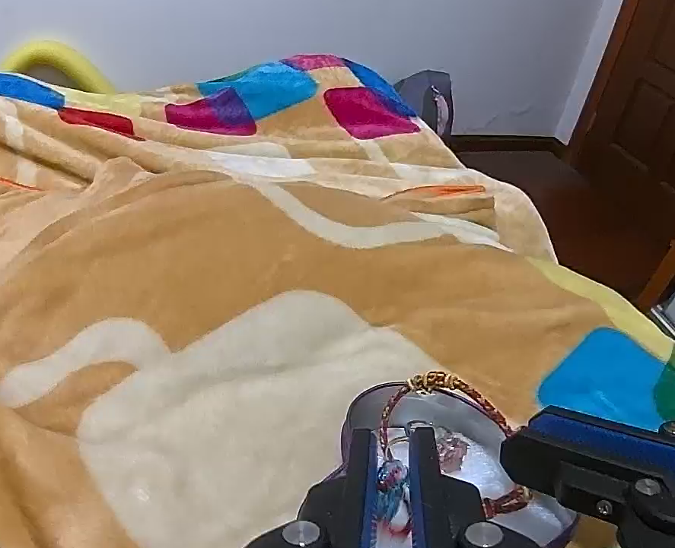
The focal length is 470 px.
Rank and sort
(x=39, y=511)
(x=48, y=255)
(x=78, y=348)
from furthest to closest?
(x=48, y=255), (x=78, y=348), (x=39, y=511)

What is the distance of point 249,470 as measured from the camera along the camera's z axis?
17.9 cm

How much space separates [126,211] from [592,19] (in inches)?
81.51

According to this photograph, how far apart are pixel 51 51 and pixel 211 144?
821 millimetres

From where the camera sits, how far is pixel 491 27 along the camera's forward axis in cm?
146.7

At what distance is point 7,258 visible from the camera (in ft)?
0.886

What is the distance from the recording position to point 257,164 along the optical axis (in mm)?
512

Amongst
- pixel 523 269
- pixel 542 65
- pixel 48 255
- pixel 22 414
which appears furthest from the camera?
pixel 542 65

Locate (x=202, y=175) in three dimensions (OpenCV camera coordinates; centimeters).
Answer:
(-9.2, -6.7, 30.5)

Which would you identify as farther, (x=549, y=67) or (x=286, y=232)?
(x=549, y=67)

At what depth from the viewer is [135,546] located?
0.143 metres

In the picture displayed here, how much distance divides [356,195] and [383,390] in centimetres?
19.5

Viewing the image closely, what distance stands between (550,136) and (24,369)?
2247 mm

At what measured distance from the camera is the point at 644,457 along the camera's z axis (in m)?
0.107

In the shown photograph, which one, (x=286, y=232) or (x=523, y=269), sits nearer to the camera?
(x=286, y=232)

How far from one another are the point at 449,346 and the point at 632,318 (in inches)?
6.18

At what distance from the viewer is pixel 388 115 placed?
0.617 m

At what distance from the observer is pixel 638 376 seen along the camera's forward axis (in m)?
0.231

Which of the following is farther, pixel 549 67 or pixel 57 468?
pixel 549 67

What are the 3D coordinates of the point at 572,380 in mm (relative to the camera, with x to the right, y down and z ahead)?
(127, 56, 227)

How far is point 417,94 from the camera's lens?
131.1 centimetres

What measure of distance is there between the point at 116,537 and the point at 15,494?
0.166 ft

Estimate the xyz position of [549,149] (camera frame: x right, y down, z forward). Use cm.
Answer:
(99.0, -62.1, 202.1)
